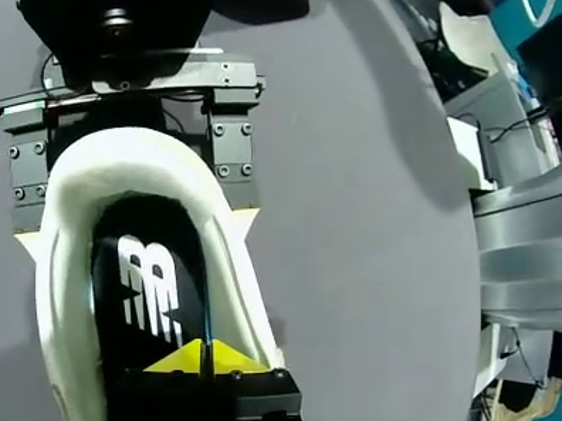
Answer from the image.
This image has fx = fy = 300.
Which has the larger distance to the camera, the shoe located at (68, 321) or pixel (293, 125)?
That would be pixel (293, 125).
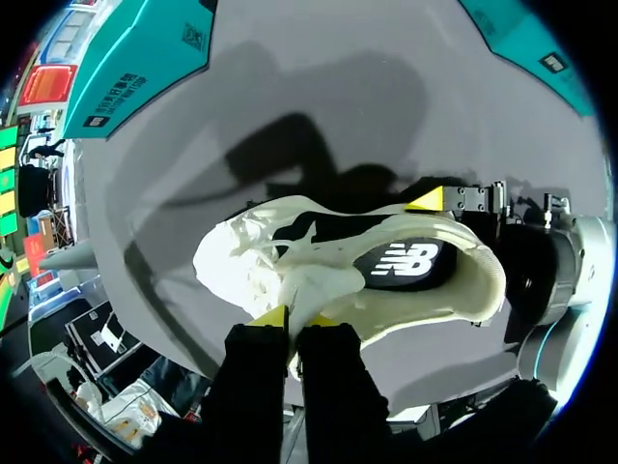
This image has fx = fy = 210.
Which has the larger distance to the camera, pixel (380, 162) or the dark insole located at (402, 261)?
That would be pixel (380, 162).
